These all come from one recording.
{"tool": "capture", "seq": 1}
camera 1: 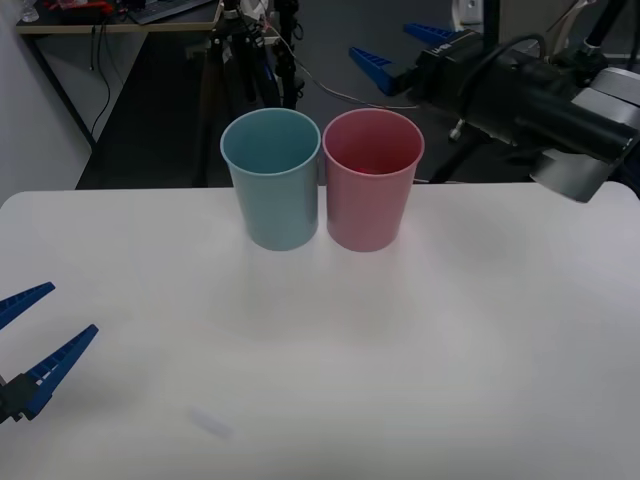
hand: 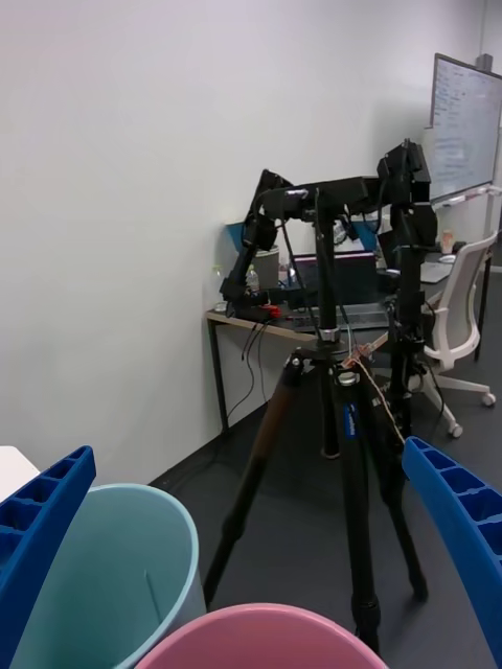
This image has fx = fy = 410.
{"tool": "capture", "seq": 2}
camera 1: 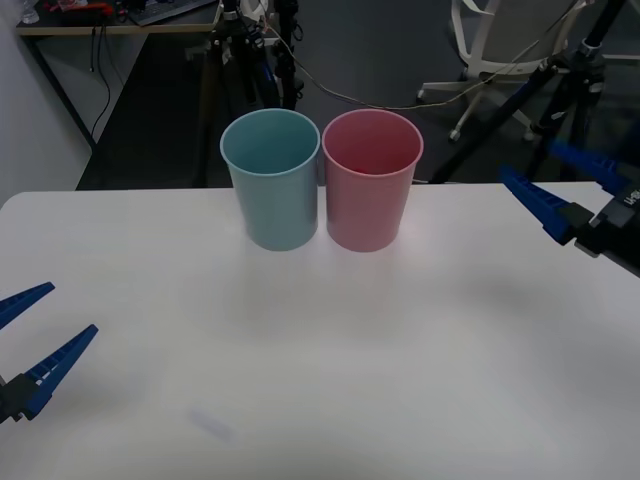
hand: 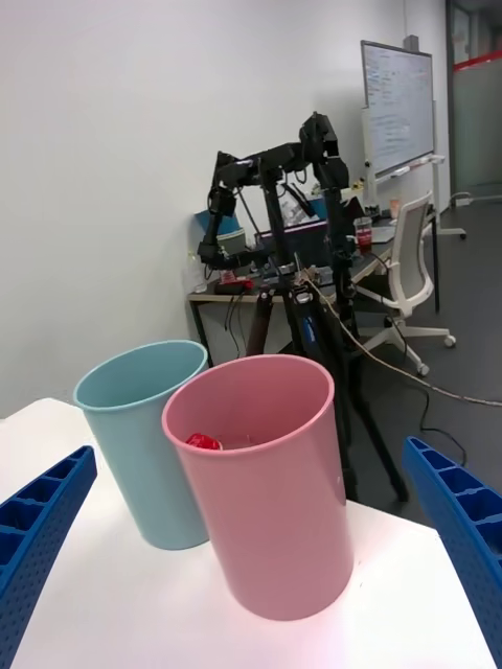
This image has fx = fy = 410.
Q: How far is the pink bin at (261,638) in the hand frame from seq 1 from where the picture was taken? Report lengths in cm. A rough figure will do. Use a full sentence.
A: The camera depth at the pink bin at (261,638) in the hand frame from seq 1 is 25 cm.
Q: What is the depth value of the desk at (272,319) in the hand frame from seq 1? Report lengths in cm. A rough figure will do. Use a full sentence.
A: The camera's distance to the desk at (272,319) in the hand frame from seq 1 comes out to 167 cm.
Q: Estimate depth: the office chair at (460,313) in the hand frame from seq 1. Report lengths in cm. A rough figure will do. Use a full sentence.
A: The depth of the office chair at (460,313) in the hand frame from seq 1 is 202 cm.
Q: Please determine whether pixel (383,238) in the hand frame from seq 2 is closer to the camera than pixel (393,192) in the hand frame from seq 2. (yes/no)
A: Yes.
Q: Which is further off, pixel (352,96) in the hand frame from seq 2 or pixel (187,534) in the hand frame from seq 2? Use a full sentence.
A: Comparing how far pixel (352,96) in the hand frame from seq 2 and pixel (187,534) in the hand frame from seq 2 are from the camera, the farther is pixel (352,96) in the hand frame from seq 2.
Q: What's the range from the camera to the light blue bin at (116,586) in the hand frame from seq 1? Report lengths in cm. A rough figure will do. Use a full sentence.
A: Relative to the camera, the light blue bin at (116,586) in the hand frame from seq 1 sits at a depth of 38 cm.
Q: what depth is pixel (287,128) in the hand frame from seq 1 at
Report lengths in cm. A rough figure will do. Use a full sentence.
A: The camera is separated from pixel (287,128) in the hand frame from seq 1 by 206 cm.
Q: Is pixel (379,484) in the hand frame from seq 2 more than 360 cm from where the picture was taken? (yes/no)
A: No.
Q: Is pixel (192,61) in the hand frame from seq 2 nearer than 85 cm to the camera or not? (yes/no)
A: No.
